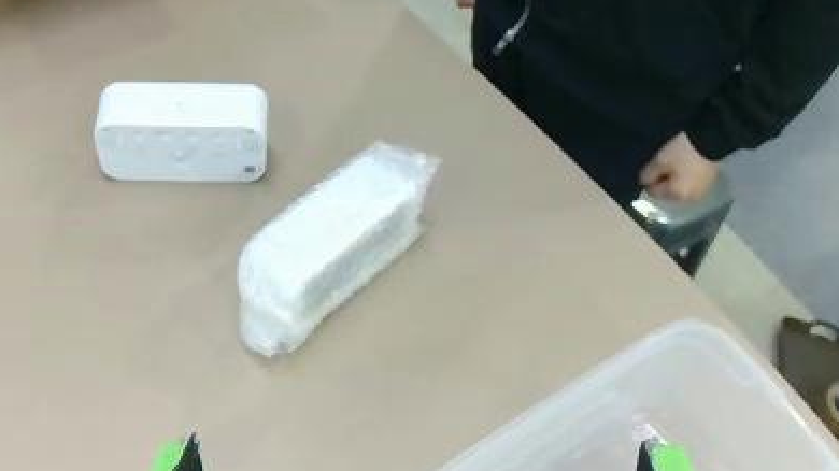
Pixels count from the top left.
measured depth of the wrapped clock at (x=328, y=248) - 512 mm.
measured depth of the unwrapped clock at (x=179, y=130) - 579 mm.
measured depth of the bin - 462 mm.
the unwrapped clock at (x=179, y=130) len - 137 mm.
the unwrapped clock at (x=179, y=130) aperture needed - 80 mm.
